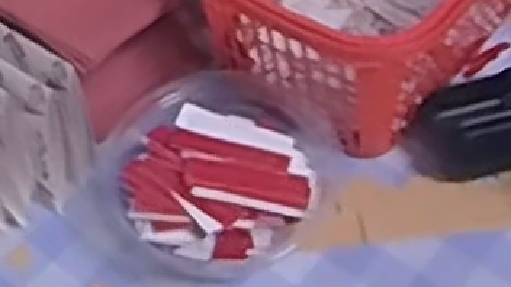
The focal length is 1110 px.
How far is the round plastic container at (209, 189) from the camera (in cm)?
56.0
